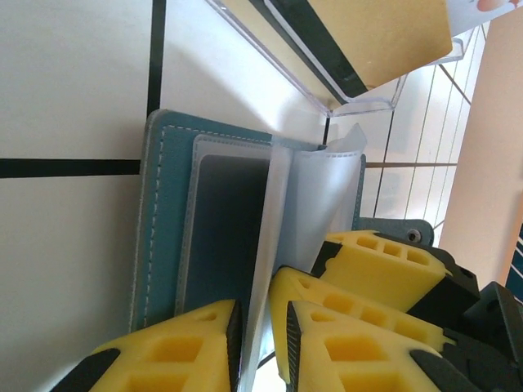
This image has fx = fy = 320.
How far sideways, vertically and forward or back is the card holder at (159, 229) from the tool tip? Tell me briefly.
Approximately 2.8 centimeters left, 2.7 centimeters up and 0.3 centimeters forward.
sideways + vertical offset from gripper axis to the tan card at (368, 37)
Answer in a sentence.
Move 3.6 centimeters right and 7.3 centimeters up to align with the tan card at (368, 37).
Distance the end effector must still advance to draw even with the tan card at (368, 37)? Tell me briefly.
5.8 centimeters or so.
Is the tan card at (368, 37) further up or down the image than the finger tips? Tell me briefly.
The tan card at (368, 37) is further up in the image.
